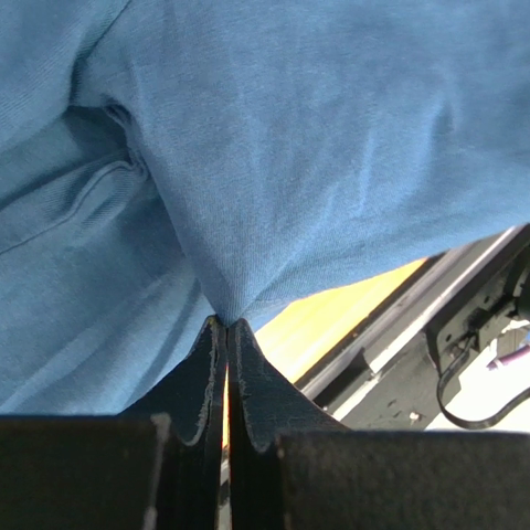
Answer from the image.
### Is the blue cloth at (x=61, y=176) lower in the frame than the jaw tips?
no

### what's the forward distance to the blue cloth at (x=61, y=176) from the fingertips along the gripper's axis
roughly 0.025 m

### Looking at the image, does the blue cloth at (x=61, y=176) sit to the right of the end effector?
no

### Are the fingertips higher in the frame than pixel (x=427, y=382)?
yes

